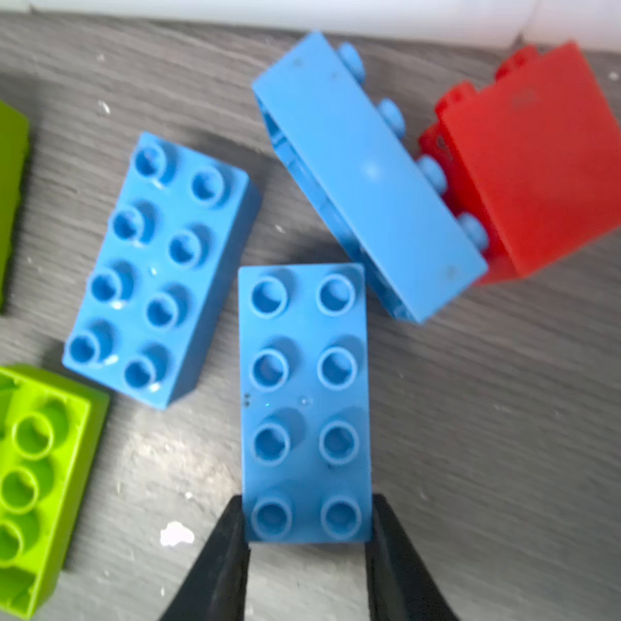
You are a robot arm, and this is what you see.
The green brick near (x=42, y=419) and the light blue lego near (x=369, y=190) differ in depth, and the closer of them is the light blue lego.
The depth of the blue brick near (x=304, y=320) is nine centimetres.
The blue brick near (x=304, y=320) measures three centimetres across.
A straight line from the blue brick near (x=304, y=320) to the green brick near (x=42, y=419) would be eight centimetres long.
